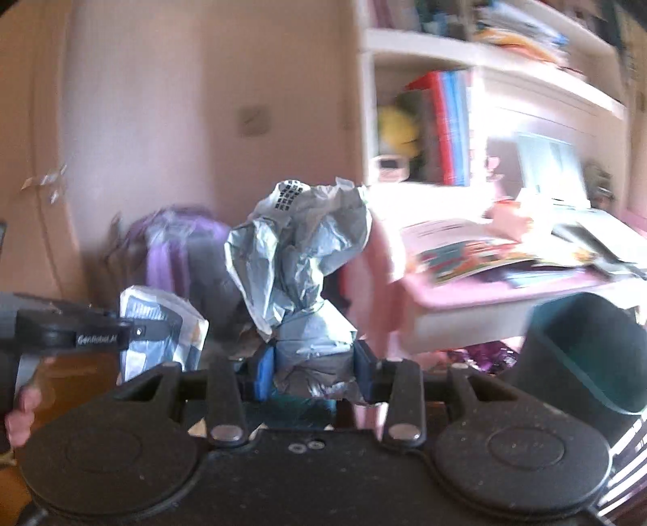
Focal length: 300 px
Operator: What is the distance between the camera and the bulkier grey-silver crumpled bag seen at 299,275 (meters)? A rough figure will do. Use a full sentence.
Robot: The bulkier grey-silver crumpled bag seen at 299,275 lies at roughly 0.12 meters from the camera.
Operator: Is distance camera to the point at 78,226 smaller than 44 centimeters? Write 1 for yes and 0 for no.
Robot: 0
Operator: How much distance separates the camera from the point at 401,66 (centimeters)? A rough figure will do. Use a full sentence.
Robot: The point at 401,66 is at a depth of 63 centimeters.
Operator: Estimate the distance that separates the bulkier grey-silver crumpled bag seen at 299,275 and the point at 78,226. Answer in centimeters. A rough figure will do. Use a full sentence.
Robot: The distance from the bulkier grey-silver crumpled bag seen at 299,275 to the point at 78,226 is 117 centimeters.
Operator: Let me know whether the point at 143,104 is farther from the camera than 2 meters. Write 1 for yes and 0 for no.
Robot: 0
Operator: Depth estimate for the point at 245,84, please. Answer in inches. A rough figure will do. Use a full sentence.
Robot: Measured from the camera, the point at 245,84 is 29 inches away.
